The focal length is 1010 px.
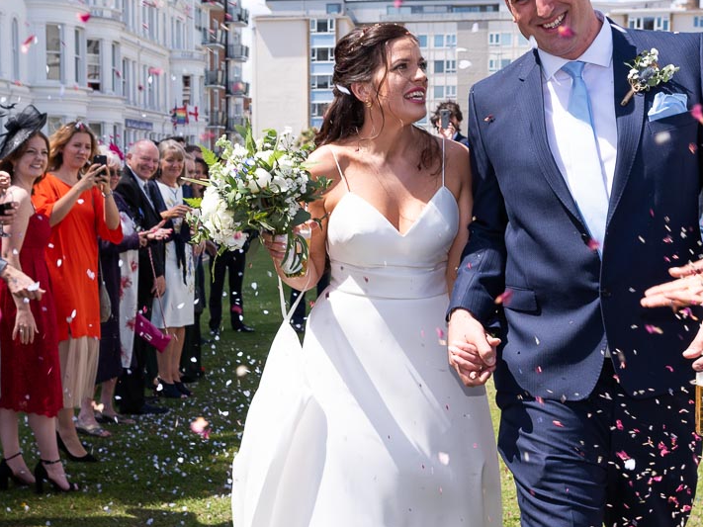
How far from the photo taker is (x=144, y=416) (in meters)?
9.28

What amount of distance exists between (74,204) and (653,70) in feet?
15.7

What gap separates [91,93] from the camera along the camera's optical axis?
142 feet

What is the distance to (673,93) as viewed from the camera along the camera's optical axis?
11.0ft

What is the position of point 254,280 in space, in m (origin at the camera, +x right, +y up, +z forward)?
(-2.13, -0.36, 22.02)

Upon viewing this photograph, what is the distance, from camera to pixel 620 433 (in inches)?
130

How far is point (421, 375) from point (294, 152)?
1.03m

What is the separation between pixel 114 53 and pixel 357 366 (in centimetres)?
4616

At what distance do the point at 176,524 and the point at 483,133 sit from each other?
12.0 ft

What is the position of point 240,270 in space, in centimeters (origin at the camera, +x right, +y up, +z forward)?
(-170, -10, 1537)

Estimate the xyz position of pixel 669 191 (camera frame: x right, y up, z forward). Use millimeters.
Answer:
(1019, 233, 3307)

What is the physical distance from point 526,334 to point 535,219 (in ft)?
1.26

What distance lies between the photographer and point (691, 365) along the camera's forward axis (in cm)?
339

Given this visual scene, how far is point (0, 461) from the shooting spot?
7382 millimetres

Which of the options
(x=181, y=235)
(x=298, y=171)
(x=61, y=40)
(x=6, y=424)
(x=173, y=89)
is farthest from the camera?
(x=173, y=89)

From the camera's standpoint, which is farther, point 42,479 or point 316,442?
point 42,479

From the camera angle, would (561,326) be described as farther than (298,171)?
No

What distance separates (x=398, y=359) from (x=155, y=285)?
6.69 m

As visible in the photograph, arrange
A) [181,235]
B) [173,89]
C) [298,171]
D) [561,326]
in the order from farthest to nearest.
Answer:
[173,89] > [181,235] > [298,171] > [561,326]

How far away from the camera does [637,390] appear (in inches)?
129

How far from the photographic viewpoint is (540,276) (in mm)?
3370

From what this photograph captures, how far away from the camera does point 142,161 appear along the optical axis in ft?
33.2

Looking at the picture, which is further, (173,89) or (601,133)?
(173,89)
